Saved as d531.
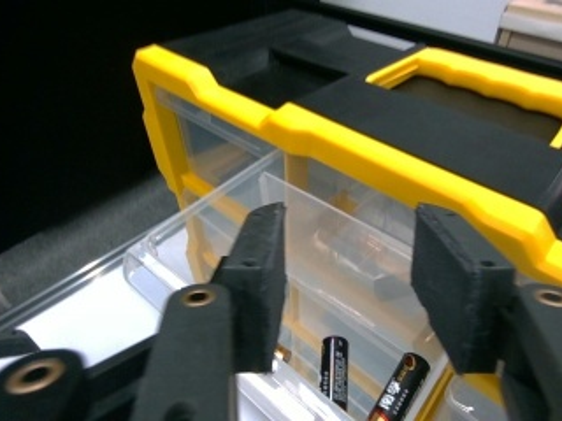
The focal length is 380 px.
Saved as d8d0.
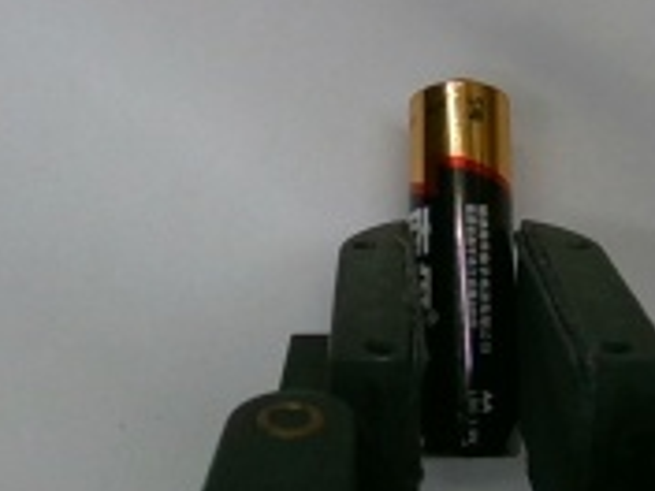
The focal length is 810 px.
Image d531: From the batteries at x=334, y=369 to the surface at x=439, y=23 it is 1245 mm.
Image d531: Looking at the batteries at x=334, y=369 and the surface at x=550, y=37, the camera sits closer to the batteries at x=334, y=369.
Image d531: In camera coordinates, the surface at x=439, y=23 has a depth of 1133 mm.
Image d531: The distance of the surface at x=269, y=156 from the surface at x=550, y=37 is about 1149 mm.
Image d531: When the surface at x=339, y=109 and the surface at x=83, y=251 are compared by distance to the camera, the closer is the surface at x=339, y=109.
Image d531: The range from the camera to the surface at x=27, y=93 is 1182 mm.
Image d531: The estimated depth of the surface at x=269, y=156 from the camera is 196 mm.
